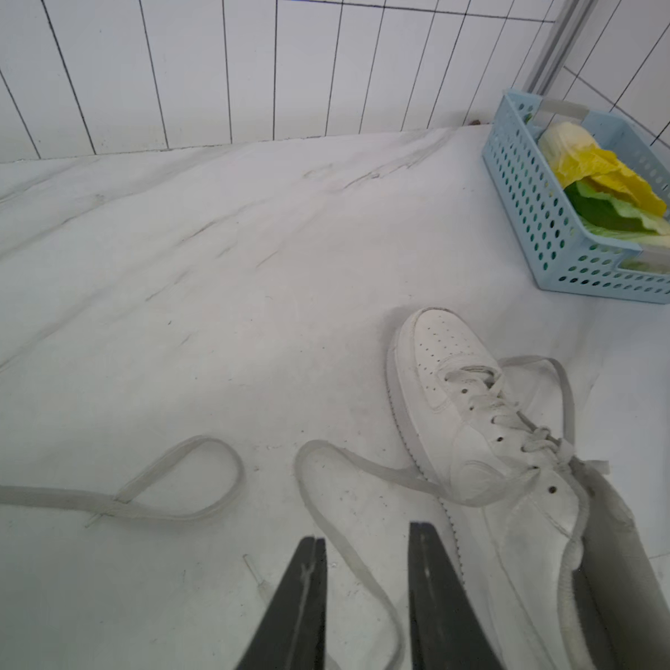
(1) Tell me which way the shoe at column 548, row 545 should move sideways to be centred in the frame.
Solution: Left
(2) Relative to the photo, should the pale blue perforated plastic basket at column 574, row 259 be pushed down or up so it arrives at the shoe?
Solution: Down
(3) Can you confirm whether the pale blue perforated plastic basket at column 574, row 259 is to the right of the gripper? Yes or no?
Solution: Yes
(4) to bring the pale blue perforated plastic basket at column 574, row 259 to the shoe, closer to camera or farther from camera?
Solution: Closer
